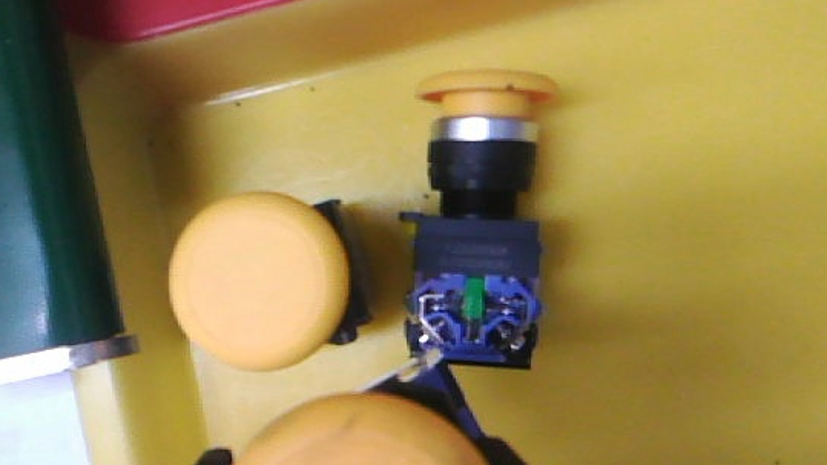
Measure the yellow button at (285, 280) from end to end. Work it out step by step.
Real size ≈ 3.8 cm
Opposite edges: (169, 280), (349, 280)
Size in pixels = 349 - 169 = 180 px
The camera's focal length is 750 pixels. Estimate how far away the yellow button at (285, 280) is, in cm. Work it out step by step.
Depth = focal length × real size / size in pixels = 750 × 3.8 / 180 = 15.8 cm
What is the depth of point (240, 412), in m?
0.24
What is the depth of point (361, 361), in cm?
23.3
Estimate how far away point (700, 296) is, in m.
0.22
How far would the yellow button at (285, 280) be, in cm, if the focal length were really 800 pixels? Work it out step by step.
Depth = focal length × real size / size in pixels = 800 × 3.8 / 180 = 16.9 cm
